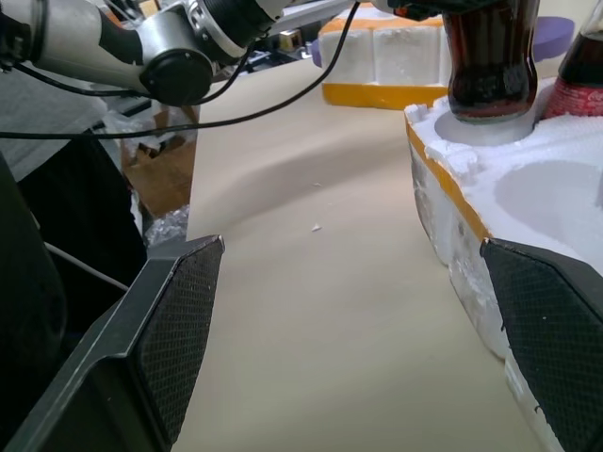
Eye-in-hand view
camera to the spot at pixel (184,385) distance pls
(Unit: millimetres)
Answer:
72 millimetres
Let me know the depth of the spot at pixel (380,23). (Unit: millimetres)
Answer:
467 millimetres
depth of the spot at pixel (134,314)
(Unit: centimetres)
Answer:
6 centimetres
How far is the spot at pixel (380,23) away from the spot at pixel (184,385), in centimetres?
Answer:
50 centimetres
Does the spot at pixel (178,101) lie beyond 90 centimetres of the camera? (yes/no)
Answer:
no
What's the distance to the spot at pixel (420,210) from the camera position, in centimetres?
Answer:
30 centimetres
